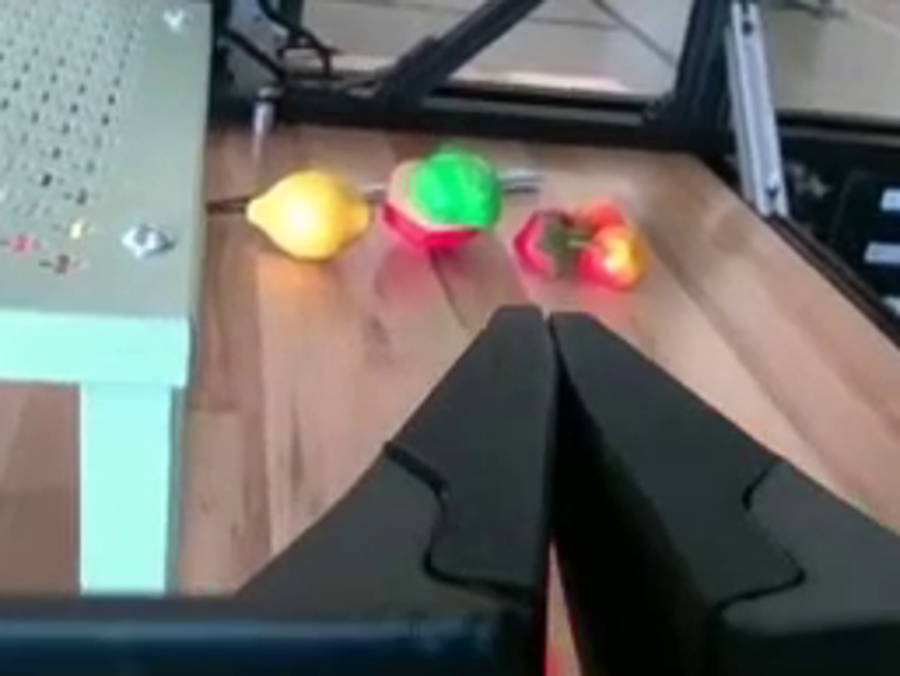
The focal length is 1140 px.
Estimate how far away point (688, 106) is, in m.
0.863
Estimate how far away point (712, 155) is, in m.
0.862
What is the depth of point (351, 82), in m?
0.845
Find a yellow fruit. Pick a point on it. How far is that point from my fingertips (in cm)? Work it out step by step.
Where the fingertips would meet: at (543, 383), depth: about 11.0 cm
Yellow fruit: at (309, 211), depth: about 63.4 cm
Ahead = object depth - fingertip depth = 63.4 - 11.0 = 52.4 cm
Right of the fingertips: about -8.1 cm
Down from the fingertips: about -0.4 cm
Total distance = sqrt(ahead^2 + right^2 + down^2) = sqrt(52.4^2 + (-8.1)^2 + (-0.4)^2) = 53.0 cm
